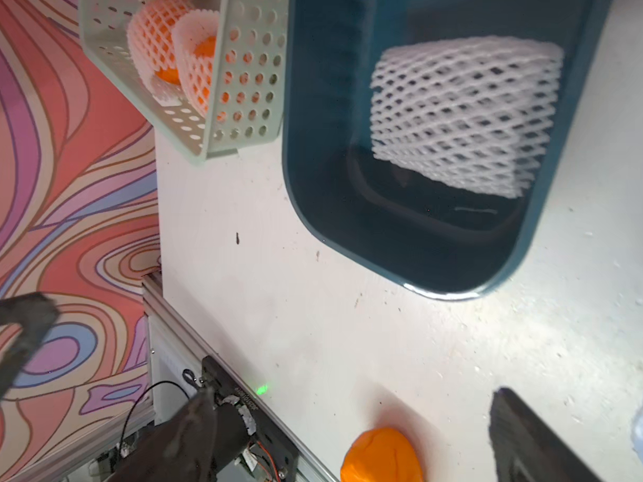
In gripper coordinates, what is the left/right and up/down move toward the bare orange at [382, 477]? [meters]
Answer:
It's 0.020 m to the right and 0.225 m down in the gripper's frame.
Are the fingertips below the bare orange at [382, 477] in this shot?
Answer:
No.
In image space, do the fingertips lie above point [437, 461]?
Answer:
Yes.
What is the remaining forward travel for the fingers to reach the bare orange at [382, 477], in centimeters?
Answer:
Roughly 10.5 cm ahead of the tips.
